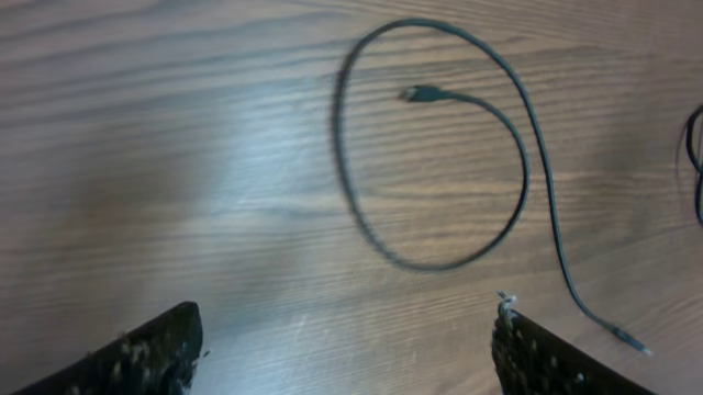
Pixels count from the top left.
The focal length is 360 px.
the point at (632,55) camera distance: 14 in
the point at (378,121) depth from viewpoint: 10 in
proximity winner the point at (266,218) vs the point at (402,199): the point at (266,218)
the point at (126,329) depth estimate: 8 in
